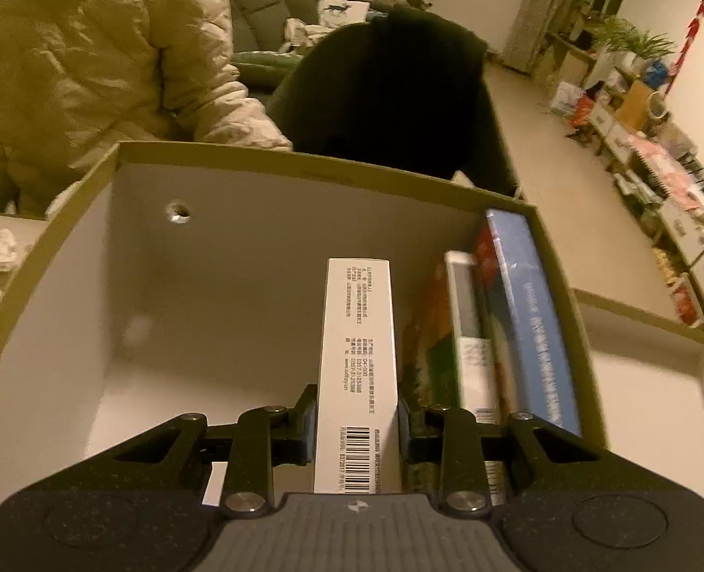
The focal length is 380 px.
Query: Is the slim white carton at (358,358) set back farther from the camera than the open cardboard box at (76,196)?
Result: no
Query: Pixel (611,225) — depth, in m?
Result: 1.832 m
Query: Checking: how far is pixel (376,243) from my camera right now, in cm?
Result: 22.0 cm
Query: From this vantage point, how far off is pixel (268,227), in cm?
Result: 21.5 cm
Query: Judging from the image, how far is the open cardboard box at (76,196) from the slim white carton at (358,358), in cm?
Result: 15.4 cm
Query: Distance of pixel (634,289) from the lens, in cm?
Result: 150.8 cm
